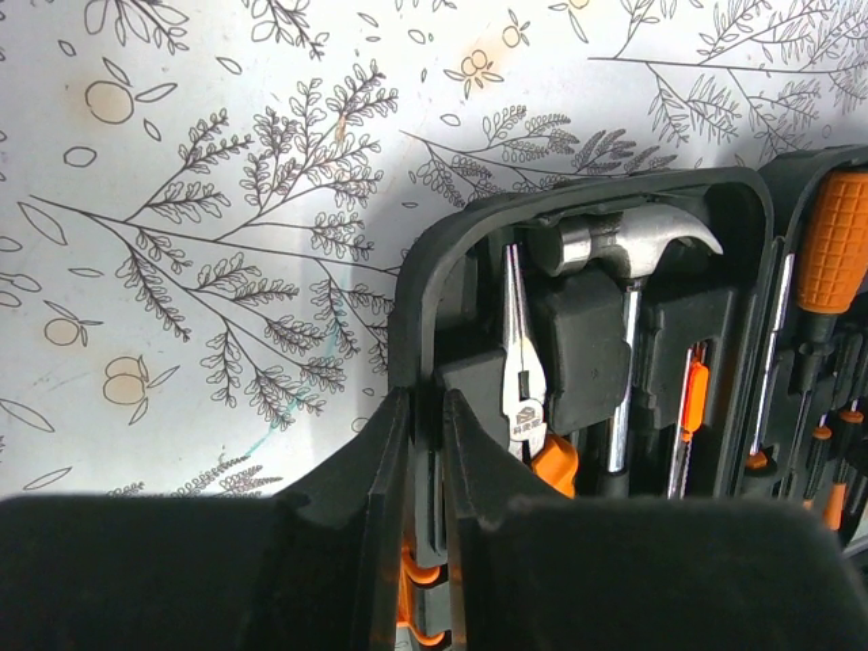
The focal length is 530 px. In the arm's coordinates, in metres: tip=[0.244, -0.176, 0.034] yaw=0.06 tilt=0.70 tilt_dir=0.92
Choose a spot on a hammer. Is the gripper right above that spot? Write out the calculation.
Hammer: pixel (628, 240)
Where the gripper would land: (424, 398)
Offset right in the image ≈ 0.071 m
Offset up in the image ≈ 0.039 m
Image right, in the arm's axes = (cos(yaw), sin(yaw)) = (cos(0.06), sin(0.06)) = (0.998, 0.060)
Image up, in the arm's axes = (-sin(yaw), cos(yaw)) = (-0.060, 0.998)
Move = offset right · image right + offset up · image up = 0.071 · (0.998, 0.060) + 0.039 · (-0.060, 0.998) = (0.069, 0.043) m
New position = tip + move = (0.244, -0.176) + (0.069, 0.043) = (0.313, -0.133) m
Distance to move = √(0.069² + 0.043²) = 0.081 m
Lined up (within 0.02 m)? 0.081 ≥ 0.02, so no
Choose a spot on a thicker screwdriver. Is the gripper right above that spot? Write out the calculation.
Thicker screwdriver: pixel (833, 258)
Where the gripper would land: (424, 398)
Offset right in the image ≈ 0.198 m
Offset up in the image ≈ 0.020 m
Image right, in the arm's axes = (cos(yaw), sin(yaw)) = (cos(0.06), sin(0.06)) = (0.998, 0.060)
Image up, in the arm's axes = (-sin(yaw), cos(yaw)) = (-0.060, 0.998)
Move = offset right · image right + offset up · image up = 0.198 · (0.998, 0.060) + 0.020 · (-0.060, 0.998) = (0.196, 0.032) m
New position = tip + move = (0.244, -0.176) + (0.196, 0.032) = (0.440, -0.144) m
Distance to move = √(0.196² + 0.032²) = 0.199 m
Lined up (within 0.02 m)? 0.199 ≥ 0.02, so no
